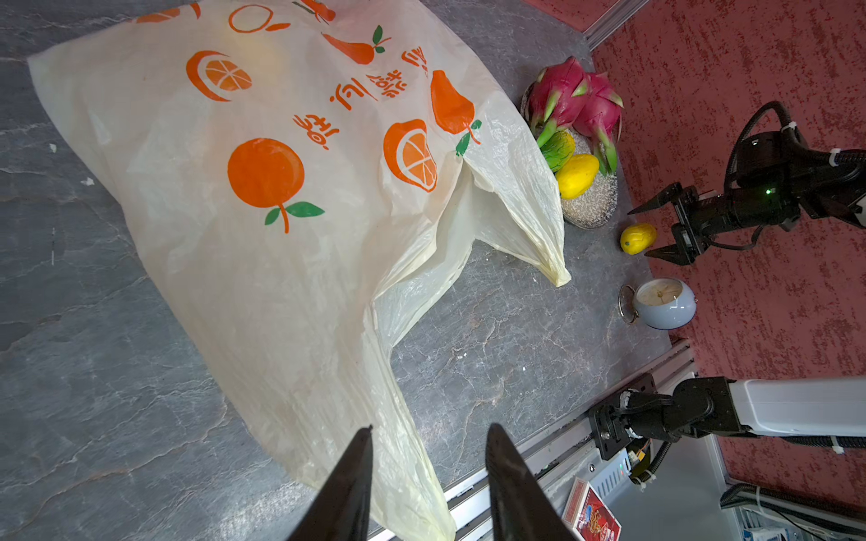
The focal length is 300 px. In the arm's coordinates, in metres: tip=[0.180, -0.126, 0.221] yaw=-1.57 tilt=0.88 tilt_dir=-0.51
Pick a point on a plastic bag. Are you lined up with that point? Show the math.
Plastic bag: pixel (308, 145)
Spot straight below the gripper: (306, 386)
Offset right in the picture ≈ -0.034 m
Offset up in the picture ≈ 0.148 m
Picture right, in the arm's axes = (cos(yaw), sin(yaw)) = (cos(-1.57), sin(-1.57)) = (0.001, -1.000)
Picture up, in the arm's axes = (-sin(yaw), cos(yaw)) = (1.000, 0.001)
Move = offset right × picture right + offset up × picture up = -0.034 × (0.001, -1.000) + 0.148 × (1.000, 0.001) = (0.148, 0.034) m
Target = tip + move = (0.180, -0.126) + (0.148, 0.034) = (0.328, -0.092) m
Distance to move = √(0.148² + 0.034²) = 0.152 m
Lined up (within 0.02 m)? 0.152 ≥ 0.02, so no
